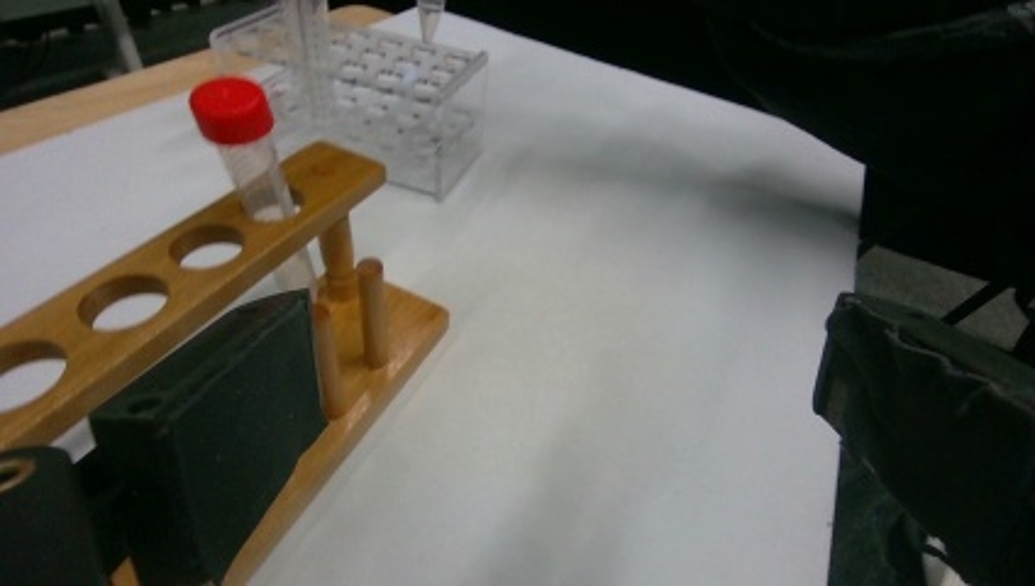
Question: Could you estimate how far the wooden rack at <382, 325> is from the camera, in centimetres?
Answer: 21.5

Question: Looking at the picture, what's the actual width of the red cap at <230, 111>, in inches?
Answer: 0.8

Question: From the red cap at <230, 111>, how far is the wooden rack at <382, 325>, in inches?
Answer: 3.8

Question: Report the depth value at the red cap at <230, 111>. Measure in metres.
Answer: 0.148

